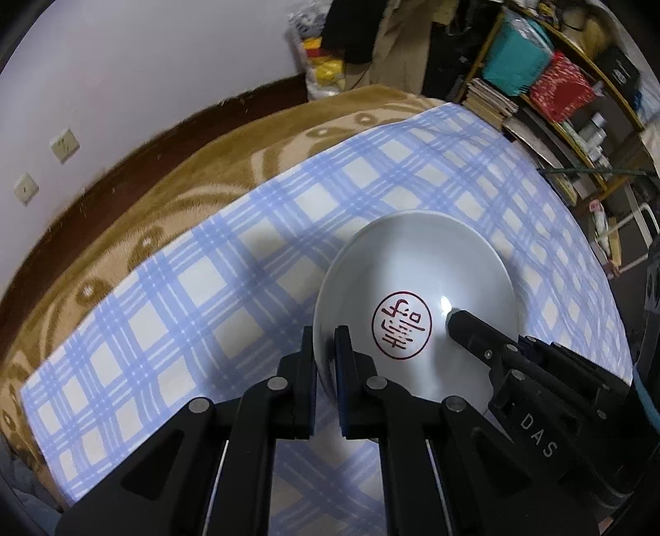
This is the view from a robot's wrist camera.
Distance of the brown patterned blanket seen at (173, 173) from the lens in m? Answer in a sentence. The distance between the lens and the brown patterned blanket seen at (173, 173) is 0.319 m.
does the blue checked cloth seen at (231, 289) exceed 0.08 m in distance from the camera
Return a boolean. True
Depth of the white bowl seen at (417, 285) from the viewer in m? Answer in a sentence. The camera sees the white bowl seen at (417, 285) at a depth of 0.146 m.
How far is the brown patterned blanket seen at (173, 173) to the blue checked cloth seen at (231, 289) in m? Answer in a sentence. The segment joining the brown patterned blanket seen at (173, 173) and the blue checked cloth seen at (231, 289) has a length of 0.276 m.
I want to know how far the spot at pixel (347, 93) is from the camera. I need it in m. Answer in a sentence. In camera coordinates, the spot at pixel (347, 93) has a depth of 0.360 m.
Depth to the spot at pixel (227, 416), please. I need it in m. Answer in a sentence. Looking through the camera, the spot at pixel (227, 416) is about 0.065 m away.
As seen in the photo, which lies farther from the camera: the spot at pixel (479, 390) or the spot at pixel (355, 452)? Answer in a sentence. Seen from the camera, of the spot at pixel (479, 390) and the spot at pixel (355, 452) the further one is the spot at pixel (355, 452).
